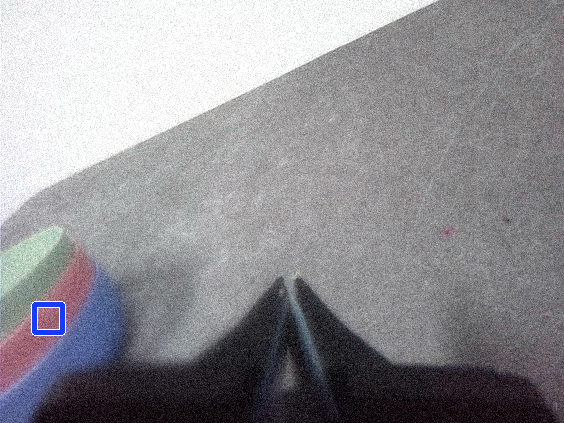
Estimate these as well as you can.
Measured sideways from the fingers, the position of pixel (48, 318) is 161 millimeters to the left.
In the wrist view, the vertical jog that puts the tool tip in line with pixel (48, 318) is 93 millimeters down.
